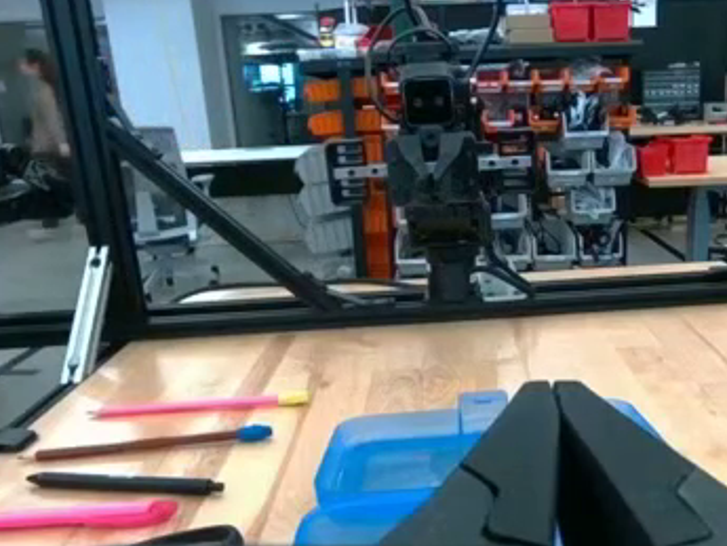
For the spot at pixel <289, 340> and the spot at pixel <234, 91>, which is farther from the camera? -> The spot at pixel <234, 91>.
For the spot at pixel <536, 213> and the spot at pixel <100, 268>, which is farther from the camera? -> The spot at pixel <536, 213>.
For the spot at pixel <93, 140> and the spot at pixel <144, 39>, which is farther from the camera? -> The spot at pixel <144, 39>.
how far away is the spot at pixel <144, 39> from the spot at pixel <100, 268> -> 179.1 inches.
The spot at pixel <289, 340> to the spot at pixel <93, 140>, how far? -> 10.8 inches.
Estimate the distance from the camera to the spot at pixel <422, 119>. -> 23.5 inches.
